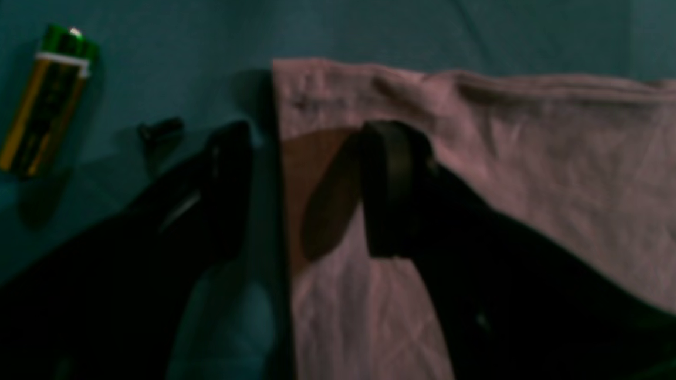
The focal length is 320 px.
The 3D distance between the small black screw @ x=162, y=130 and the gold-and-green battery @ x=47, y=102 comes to 37 millimetres.
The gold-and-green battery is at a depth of 104 millimetres.
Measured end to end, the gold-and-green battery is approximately 53 millimetres.
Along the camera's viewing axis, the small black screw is 110 millimetres out.
